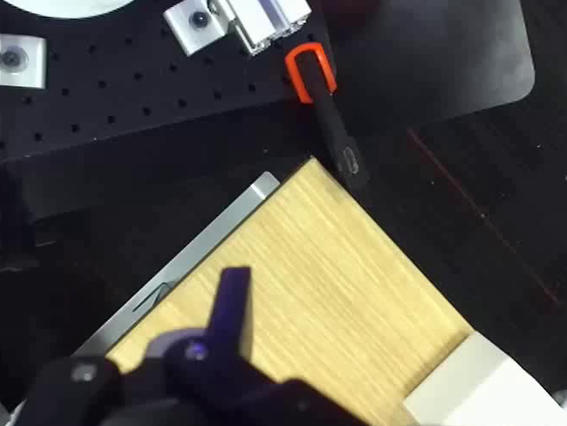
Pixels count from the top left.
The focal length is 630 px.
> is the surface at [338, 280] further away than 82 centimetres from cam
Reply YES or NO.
NO
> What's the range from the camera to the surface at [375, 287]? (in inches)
roughly 18.0 inches
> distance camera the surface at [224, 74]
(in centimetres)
roughly 44.3 centimetres
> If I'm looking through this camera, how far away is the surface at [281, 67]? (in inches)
roughly 17.7 inches
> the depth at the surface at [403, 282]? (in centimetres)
roughly 45.9 centimetres
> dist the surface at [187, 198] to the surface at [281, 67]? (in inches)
roughly 28.6 inches
